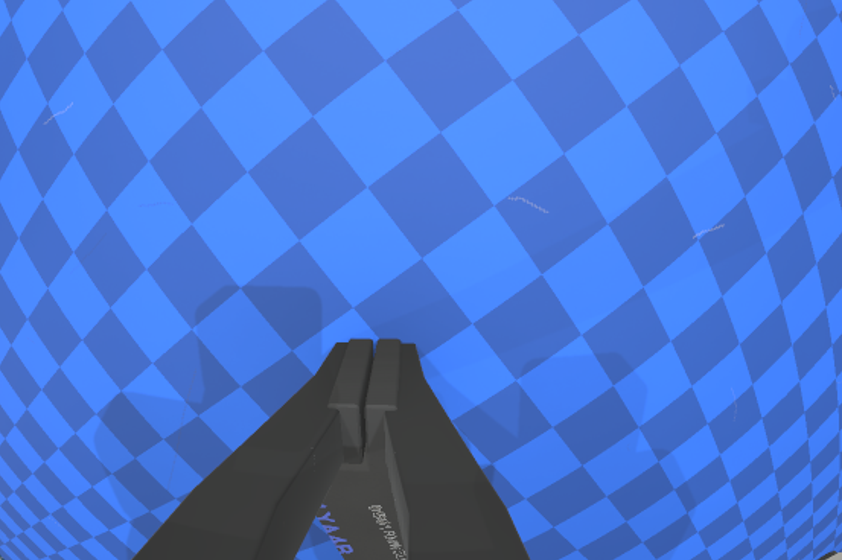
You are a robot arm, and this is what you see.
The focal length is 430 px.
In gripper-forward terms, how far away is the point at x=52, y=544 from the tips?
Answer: Approximately 0.5 centimetres.
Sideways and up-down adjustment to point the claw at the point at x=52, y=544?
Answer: Left by 20.7 centimetres; down by 15.5 centimetres.
